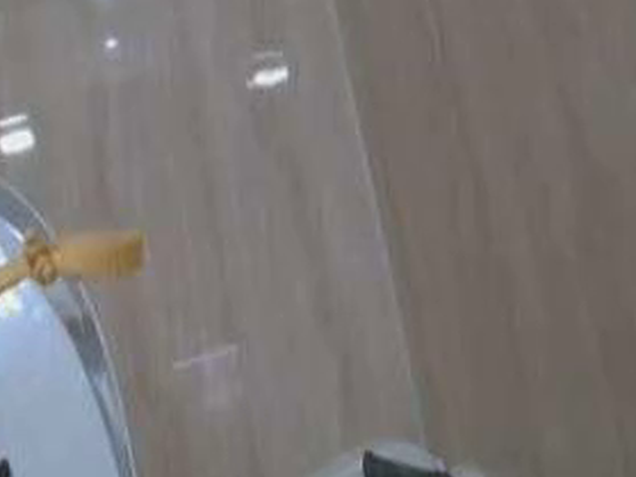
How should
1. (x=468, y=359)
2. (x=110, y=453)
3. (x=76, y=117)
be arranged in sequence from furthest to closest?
(x=76, y=117) → (x=468, y=359) → (x=110, y=453)

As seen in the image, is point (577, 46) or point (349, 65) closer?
point (577, 46)

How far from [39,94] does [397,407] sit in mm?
476

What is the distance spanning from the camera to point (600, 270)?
18.43 inches

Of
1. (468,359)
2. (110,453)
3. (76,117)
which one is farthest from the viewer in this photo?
(76,117)

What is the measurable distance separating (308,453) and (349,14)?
0.360 metres

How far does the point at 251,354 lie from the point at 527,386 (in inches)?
12.60

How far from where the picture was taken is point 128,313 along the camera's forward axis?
79.1 centimetres

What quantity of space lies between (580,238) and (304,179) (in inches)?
16.05

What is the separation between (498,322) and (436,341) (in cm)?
13.6

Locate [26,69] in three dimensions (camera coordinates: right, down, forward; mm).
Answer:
(-338, -149, 819)

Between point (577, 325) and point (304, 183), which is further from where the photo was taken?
point (304, 183)

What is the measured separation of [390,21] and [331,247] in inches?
7.98

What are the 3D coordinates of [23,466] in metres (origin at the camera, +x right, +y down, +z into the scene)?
(-0.186, 0.109, 0.444)

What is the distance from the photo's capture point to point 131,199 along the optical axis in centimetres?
81.2

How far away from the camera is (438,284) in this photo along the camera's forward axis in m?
0.712

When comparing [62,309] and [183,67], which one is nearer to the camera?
[62,309]

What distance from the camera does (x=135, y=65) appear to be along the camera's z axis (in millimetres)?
842

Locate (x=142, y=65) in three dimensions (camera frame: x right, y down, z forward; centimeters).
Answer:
(-20.4, -15.1, 84.3)

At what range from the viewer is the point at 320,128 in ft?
2.837

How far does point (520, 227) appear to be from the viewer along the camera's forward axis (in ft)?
1.810

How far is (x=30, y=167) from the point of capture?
31.37 inches

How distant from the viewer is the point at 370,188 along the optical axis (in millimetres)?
861
